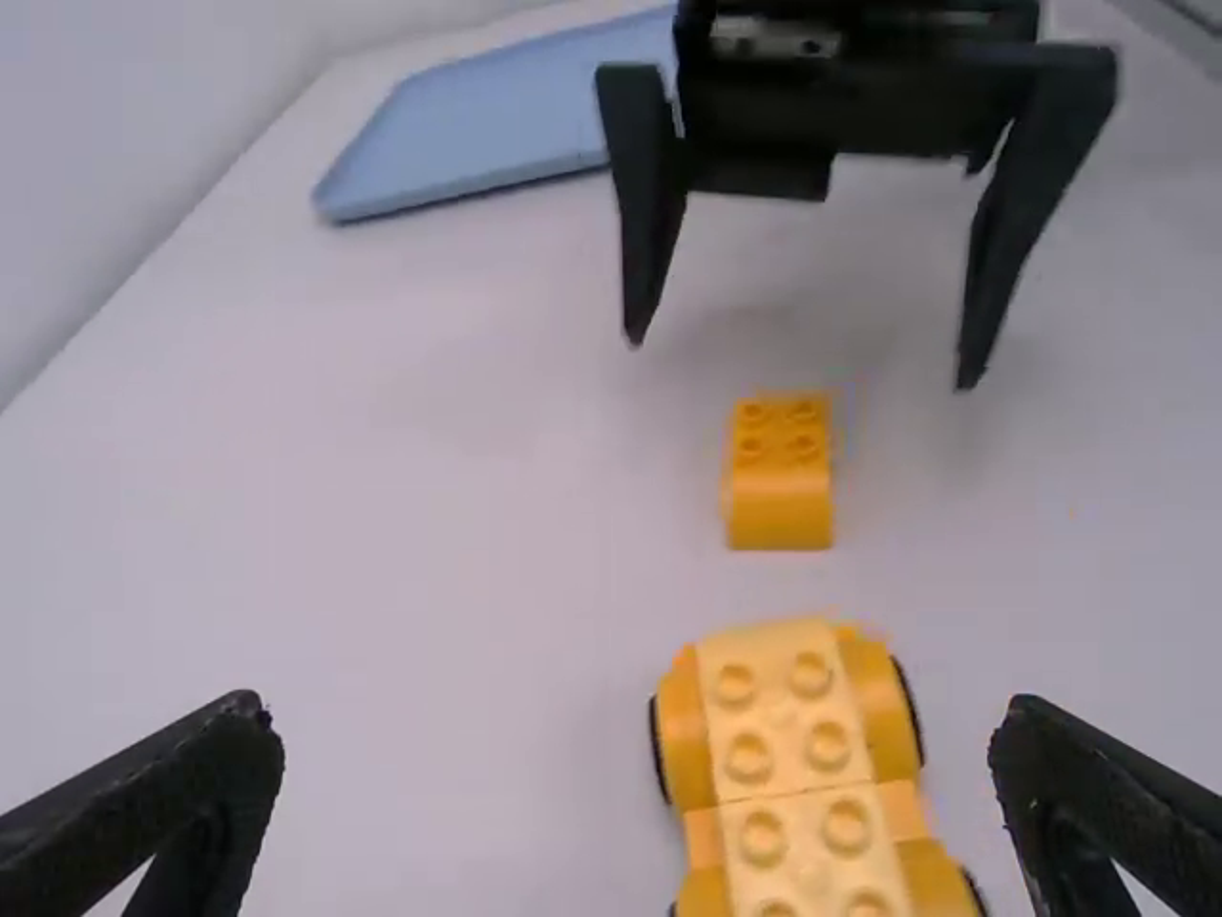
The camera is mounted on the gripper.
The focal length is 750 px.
**To move the black wheel at (x=919, y=740) to the centre of the picture, should it be slid left or right?
[A] right [B] left**
[B]

**If the goal is to get the black wheel at (x=919, y=740) nearer the photo's vertical midline, should I tap its right or left side?
[A] left [B] right**
[B]

